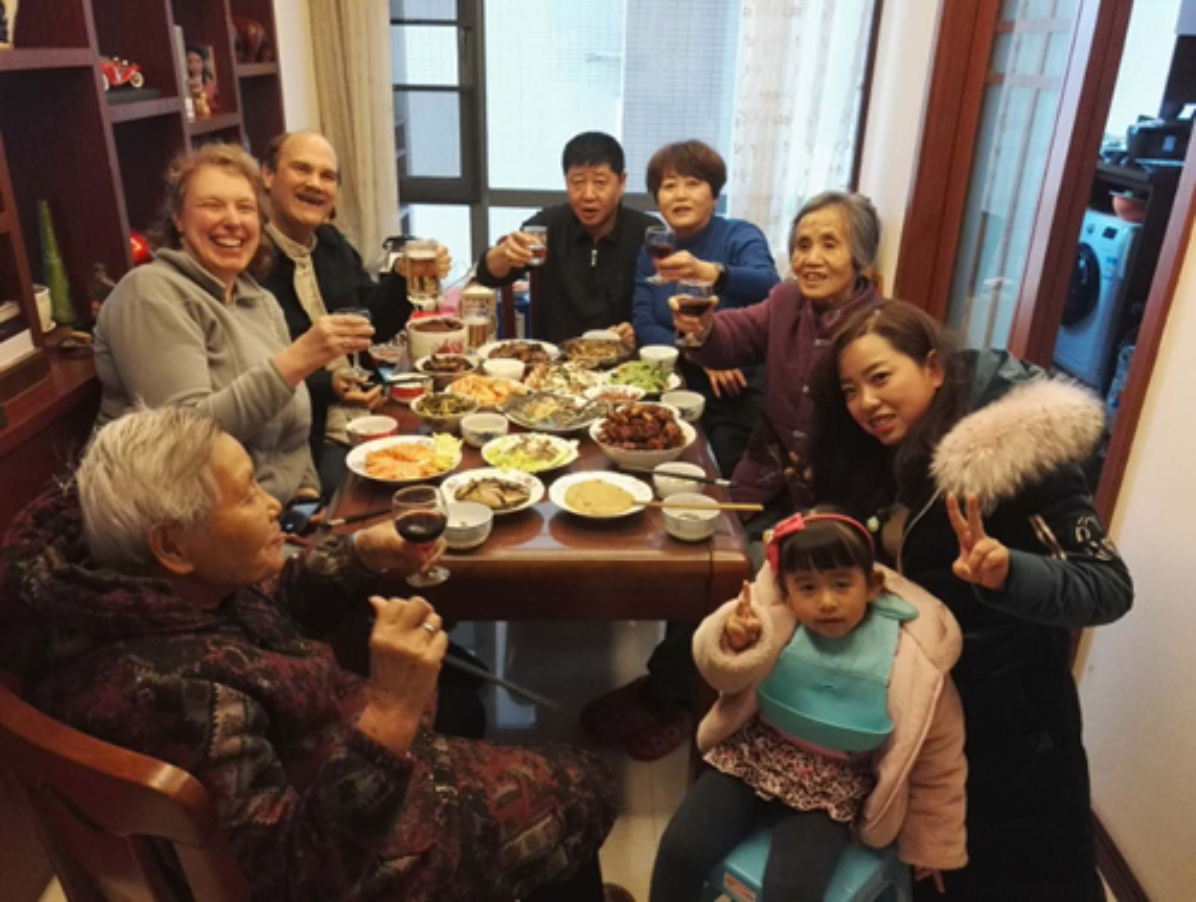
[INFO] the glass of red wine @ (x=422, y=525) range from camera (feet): 6
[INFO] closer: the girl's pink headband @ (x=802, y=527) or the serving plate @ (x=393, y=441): girl's pink headband
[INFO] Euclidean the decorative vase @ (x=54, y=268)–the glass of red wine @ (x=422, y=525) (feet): 4
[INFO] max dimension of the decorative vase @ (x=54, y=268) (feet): 1
